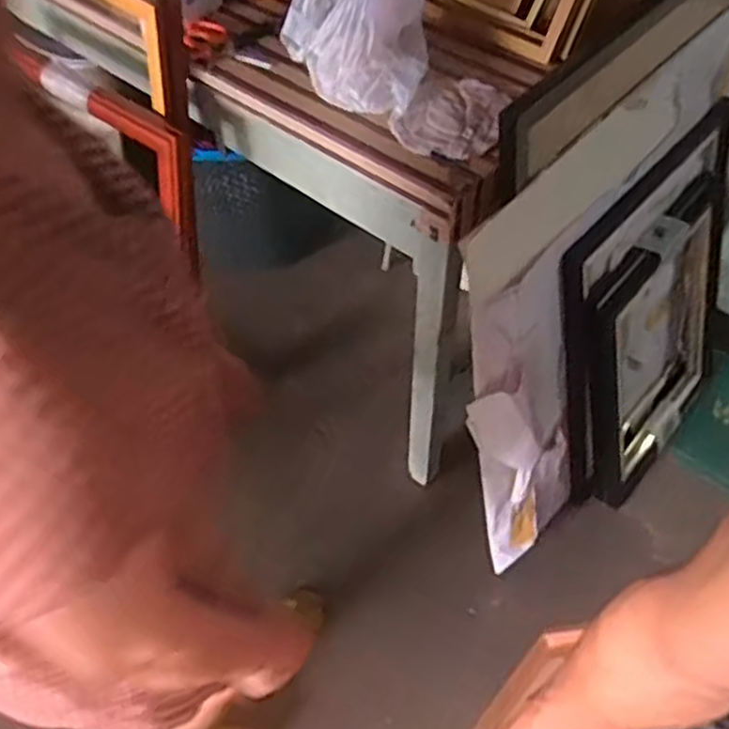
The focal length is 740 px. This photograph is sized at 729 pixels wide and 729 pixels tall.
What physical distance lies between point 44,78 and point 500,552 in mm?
1170

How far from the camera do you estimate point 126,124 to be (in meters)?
1.14

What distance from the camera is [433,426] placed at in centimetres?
140.8

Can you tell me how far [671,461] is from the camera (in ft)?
5.19

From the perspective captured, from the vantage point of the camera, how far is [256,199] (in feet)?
5.57

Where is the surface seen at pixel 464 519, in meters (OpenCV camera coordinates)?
(0.204, 0.316, 1.538)

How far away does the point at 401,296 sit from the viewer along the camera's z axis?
1.89 meters

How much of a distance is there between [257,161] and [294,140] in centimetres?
15.8

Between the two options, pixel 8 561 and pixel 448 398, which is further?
pixel 448 398

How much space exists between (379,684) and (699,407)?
88.3 centimetres

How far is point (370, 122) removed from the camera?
1035 millimetres

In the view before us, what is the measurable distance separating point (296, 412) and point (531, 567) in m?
0.59

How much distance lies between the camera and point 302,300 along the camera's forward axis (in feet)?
6.03

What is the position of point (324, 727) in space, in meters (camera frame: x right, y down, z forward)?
(-0.072, 0.644, 1.324)

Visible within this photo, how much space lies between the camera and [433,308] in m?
1.12

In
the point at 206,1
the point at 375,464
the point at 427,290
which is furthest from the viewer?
the point at 375,464

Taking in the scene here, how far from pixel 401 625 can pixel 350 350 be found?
73.8cm

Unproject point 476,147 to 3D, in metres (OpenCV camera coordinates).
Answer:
(0.149, -0.290, 0.993)

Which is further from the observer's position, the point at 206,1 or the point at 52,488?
the point at 206,1

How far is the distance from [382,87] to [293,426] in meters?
0.82

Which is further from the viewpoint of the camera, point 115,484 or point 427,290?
point 427,290

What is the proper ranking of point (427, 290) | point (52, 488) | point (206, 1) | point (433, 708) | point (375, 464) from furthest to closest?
point (375, 464) > point (433, 708) > point (206, 1) > point (427, 290) > point (52, 488)

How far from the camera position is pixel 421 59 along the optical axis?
1.04m
